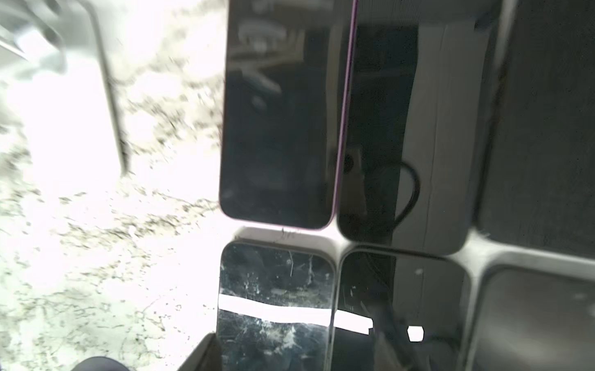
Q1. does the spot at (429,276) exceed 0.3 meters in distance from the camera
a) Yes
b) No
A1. b

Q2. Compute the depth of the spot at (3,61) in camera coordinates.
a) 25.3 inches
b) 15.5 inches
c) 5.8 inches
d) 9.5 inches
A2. c

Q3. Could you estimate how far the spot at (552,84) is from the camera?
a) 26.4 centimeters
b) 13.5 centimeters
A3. b

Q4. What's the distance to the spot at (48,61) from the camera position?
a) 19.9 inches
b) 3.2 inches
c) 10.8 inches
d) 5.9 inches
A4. d

